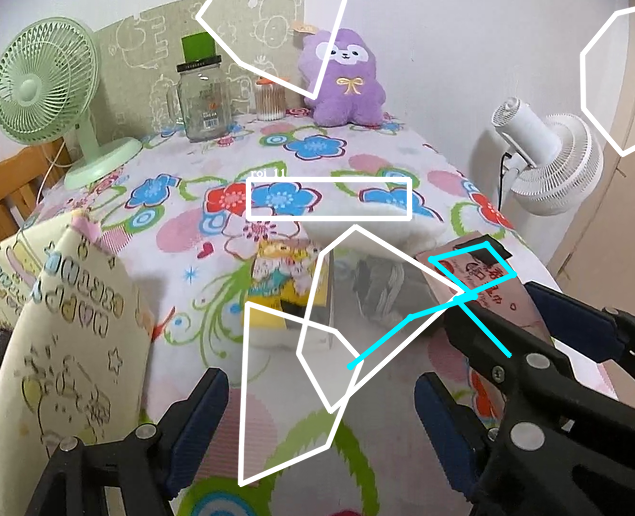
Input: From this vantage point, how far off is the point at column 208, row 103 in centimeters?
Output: The point at column 208, row 103 sits about 39.7 centimeters away.
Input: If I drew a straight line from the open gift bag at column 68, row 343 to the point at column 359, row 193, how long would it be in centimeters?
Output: Somewhere around 27.1 centimeters.
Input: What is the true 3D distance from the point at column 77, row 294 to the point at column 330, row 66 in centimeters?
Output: roughly 48.1 centimeters
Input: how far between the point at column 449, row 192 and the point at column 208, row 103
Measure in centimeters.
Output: approx 37.1 centimeters
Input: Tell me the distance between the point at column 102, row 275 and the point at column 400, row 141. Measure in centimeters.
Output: approx 41.7 centimeters
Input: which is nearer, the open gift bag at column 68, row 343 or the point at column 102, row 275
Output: The open gift bag at column 68, row 343 is closer.
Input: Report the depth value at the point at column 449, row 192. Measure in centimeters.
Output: 30.4 centimeters from the camera.
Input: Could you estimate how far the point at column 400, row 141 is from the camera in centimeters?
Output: 41.2 centimeters, roughly.
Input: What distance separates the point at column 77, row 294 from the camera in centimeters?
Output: Somewhere near 9.8 centimeters.
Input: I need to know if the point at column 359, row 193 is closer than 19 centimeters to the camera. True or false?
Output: false
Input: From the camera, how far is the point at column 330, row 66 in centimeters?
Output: The depth is 41.8 centimeters.
